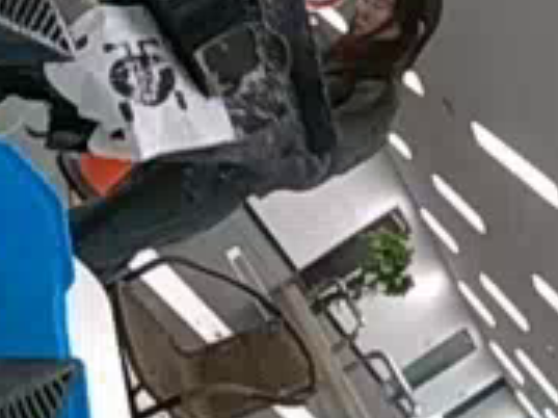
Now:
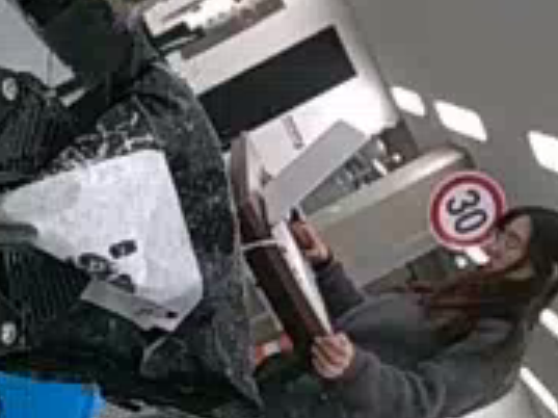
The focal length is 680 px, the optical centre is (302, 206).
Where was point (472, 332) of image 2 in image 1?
[352, 93]
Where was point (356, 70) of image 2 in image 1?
out of view
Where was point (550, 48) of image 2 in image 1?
out of view
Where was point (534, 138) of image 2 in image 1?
out of view
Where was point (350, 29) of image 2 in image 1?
out of view
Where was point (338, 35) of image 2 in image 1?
out of view
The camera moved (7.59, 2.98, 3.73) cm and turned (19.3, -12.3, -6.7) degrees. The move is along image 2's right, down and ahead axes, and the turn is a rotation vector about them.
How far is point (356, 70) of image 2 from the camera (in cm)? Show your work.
Same point in image 1: out of view, so can't triangulate
Depth by eye ≈ 715.0 cm
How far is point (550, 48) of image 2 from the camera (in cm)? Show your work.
Same point in image 1: out of view, so can't triangulate
Depth by eye ≈ 387.0 cm
